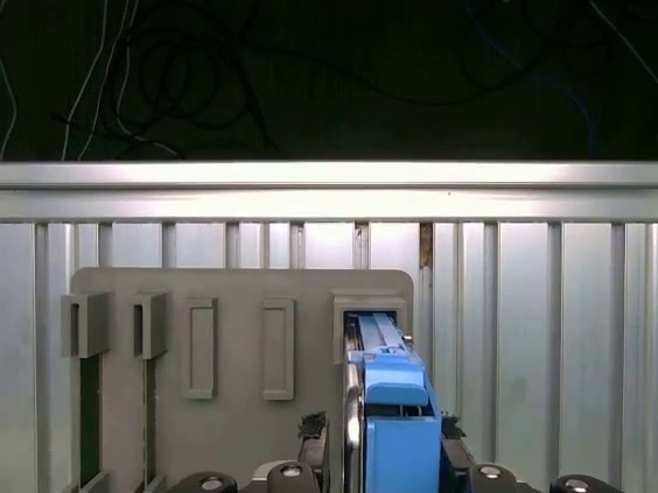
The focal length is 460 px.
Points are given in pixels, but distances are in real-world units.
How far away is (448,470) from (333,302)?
0.464 feet

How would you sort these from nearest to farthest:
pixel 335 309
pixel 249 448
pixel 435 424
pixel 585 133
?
pixel 435 424 → pixel 335 309 → pixel 249 448 → pixel 585 133

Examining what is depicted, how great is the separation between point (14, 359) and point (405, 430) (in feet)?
0.90

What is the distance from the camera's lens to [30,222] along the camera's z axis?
0.29m

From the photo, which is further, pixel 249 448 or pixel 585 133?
pixel 585 133

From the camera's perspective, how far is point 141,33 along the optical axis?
1143 mm

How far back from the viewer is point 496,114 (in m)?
1.10

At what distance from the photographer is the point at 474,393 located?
282mm

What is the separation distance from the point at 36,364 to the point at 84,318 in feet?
0.21

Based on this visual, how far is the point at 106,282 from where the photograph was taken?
0.916 feet

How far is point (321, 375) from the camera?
0.901 ft

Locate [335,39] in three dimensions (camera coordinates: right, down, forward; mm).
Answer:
(16, -500, 1114)

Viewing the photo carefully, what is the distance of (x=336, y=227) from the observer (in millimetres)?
285

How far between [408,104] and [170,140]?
0.58 m

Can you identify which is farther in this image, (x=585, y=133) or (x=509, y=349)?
(x=585, y=133)

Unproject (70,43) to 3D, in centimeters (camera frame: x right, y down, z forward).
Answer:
(-63.7, -50.1, 115.6)

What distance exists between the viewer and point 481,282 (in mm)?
283

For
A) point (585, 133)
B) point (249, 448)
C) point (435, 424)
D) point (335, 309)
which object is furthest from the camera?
point (585, 133)

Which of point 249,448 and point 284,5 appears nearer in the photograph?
point 249,448

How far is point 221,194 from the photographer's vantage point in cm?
28.8

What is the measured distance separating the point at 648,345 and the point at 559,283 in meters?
0.07

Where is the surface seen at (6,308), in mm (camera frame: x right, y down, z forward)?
(-201, 39, 291)

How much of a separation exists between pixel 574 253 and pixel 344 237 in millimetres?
143
